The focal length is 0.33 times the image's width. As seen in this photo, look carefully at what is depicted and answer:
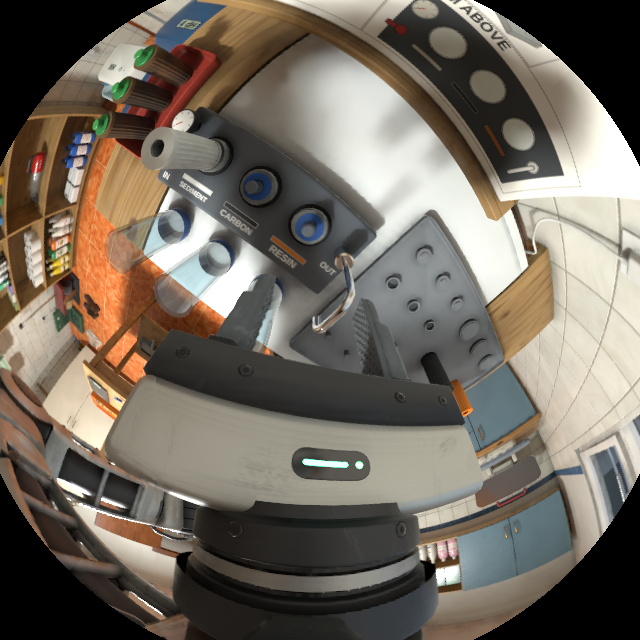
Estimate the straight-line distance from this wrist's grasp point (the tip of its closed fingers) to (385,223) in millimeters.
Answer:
212

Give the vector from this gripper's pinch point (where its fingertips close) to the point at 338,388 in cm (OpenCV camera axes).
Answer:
(0.8, 3.6, -8.9)

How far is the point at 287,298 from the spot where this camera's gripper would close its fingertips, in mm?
220

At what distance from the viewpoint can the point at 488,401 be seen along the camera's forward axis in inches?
49.89

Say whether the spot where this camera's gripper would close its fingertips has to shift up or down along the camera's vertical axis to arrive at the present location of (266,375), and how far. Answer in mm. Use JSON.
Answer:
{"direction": "down", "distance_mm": 31}

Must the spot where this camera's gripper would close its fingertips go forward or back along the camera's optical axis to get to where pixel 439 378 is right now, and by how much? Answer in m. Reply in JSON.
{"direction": "forward", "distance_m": 0.220}

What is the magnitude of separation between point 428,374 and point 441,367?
3.2 cm

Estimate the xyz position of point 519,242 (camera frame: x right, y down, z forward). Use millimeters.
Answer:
(393, -152, 270)

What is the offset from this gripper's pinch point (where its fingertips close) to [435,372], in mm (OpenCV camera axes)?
(240, 123, 235)

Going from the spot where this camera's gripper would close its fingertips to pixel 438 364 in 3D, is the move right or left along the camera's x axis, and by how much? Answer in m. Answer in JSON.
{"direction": "right", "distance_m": 0.254}

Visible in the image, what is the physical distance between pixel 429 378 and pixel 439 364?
37 millimetres

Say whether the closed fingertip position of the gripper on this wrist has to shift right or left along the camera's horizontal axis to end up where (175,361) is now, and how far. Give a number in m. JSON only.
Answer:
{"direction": "left", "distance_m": 0.039}

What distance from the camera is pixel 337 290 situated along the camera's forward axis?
0.354 m

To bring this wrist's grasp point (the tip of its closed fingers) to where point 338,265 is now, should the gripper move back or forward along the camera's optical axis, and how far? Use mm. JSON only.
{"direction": "forward", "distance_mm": 108}

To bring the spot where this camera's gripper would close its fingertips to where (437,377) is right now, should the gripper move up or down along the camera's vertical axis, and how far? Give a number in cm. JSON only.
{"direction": "down", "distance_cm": 13.1}

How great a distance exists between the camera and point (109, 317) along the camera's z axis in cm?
143.7

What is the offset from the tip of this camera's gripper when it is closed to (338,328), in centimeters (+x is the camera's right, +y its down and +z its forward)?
(3.7, 3.1, 24.3)

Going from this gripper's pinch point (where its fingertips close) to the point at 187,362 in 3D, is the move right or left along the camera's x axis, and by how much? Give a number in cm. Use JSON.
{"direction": "left", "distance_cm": 3.5}

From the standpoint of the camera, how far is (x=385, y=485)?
0.039 m

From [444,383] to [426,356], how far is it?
0.276 ft
